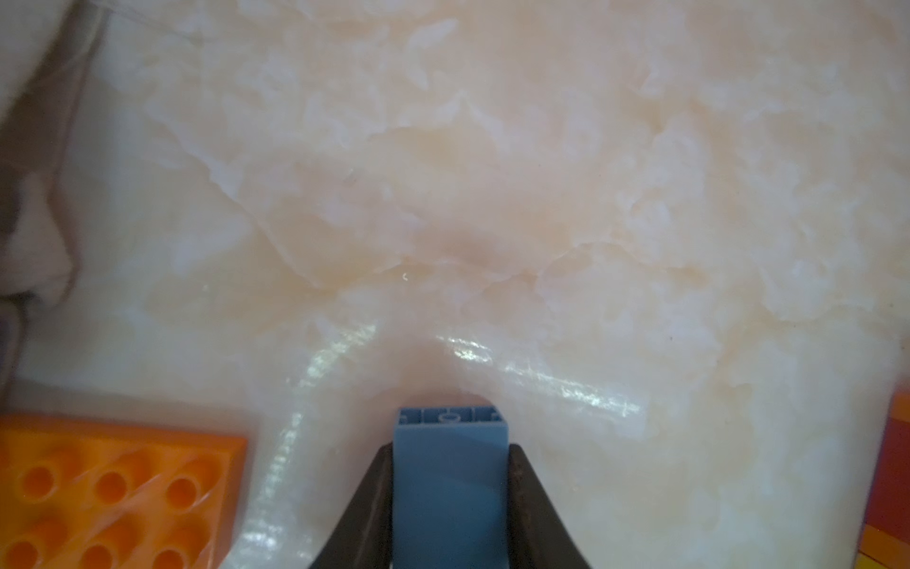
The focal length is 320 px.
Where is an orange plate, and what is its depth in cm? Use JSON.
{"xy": [115, 494], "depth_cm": 8.3}
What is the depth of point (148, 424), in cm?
9.3
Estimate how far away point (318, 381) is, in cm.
9.9
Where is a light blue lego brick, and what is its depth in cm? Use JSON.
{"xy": [450, 443], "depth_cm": 8.1}
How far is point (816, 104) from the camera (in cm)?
12.8
